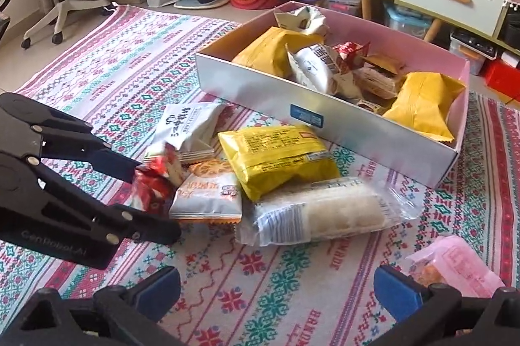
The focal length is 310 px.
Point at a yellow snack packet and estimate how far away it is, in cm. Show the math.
Pixel: (263, 156)
Endpoints: (232, 168), (322, 142)
Size in pixels = sqrt((322 - 232)**2 + (168 - 142)**2) = 94 px
Actual size ~ 6.8 cm
Distance = focal length * actual size / size in pixels = 310 * 6.8 / 94 = 22.4 cm
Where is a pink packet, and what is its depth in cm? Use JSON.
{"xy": [448, 260], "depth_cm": 17.1}
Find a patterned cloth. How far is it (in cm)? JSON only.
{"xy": [514, 194], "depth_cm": 23.9}
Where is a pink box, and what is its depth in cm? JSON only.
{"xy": [376, 137], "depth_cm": 23.5}
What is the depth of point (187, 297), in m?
0.181
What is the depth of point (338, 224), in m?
0.195
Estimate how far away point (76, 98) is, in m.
0.310
